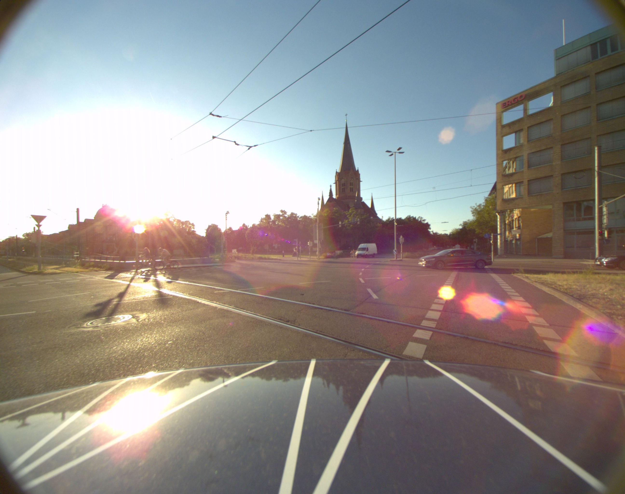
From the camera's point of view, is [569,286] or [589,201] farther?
[589,201]

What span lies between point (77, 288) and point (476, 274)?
21.6 meters

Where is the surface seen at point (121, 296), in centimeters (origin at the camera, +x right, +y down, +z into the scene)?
(-732, 177, 837)

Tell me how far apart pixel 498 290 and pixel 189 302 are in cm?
1061

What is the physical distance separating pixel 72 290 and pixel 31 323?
19.6ft

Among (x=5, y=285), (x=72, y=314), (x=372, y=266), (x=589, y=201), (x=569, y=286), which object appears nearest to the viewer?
(x=72, y=314)

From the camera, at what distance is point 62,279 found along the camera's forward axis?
44.4 feet

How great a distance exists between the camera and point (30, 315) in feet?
19.5

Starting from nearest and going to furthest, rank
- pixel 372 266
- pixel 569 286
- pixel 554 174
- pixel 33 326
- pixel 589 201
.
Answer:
pixel 33 326 → pixel 569 286 → pixel 372 266 → pixel 589 201 → pixel 554 174

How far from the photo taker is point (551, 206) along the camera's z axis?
2908 cm

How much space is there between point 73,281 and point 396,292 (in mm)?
17757

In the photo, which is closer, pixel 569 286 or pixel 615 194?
pixel 569 286

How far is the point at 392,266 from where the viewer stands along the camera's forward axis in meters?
19.9

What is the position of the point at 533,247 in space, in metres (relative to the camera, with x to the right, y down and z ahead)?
(36.56, -0.35, 36.46)

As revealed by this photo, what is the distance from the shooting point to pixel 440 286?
8.71 m

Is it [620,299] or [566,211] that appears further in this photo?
[566,211]

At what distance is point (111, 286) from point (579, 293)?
18.5 m

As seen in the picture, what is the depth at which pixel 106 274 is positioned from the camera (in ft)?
52.8

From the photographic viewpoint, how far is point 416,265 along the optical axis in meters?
20.2

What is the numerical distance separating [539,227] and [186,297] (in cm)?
5054

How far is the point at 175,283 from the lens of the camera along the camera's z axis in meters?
11.2

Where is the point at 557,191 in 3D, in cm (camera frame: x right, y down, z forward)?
(2984, -707, 2692)

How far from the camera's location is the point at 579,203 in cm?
2603
